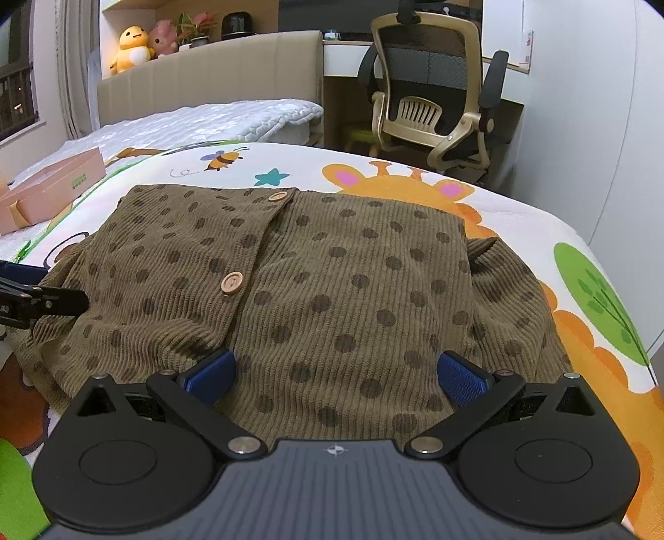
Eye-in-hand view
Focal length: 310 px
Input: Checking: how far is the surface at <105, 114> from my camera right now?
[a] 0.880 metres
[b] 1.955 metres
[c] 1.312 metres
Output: c
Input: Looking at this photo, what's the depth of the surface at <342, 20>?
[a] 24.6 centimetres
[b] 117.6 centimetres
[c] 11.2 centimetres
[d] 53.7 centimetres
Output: b
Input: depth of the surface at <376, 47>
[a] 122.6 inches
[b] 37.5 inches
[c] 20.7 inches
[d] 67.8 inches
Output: b
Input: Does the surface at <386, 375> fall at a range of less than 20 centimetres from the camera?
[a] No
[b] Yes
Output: b
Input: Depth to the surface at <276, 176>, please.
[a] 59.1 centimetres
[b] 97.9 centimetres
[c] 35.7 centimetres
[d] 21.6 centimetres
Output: c
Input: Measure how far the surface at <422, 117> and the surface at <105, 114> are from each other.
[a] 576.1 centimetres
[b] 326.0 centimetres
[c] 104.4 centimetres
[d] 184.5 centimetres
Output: d
